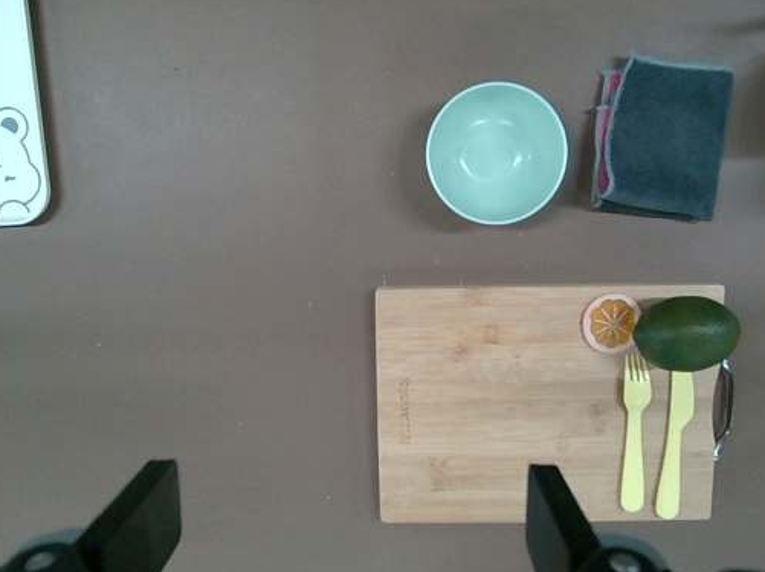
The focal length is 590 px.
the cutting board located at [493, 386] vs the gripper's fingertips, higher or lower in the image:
higher
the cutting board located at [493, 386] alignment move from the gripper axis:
107 mm to the right and 106 mm down
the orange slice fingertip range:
443 mm
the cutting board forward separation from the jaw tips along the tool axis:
396 mm
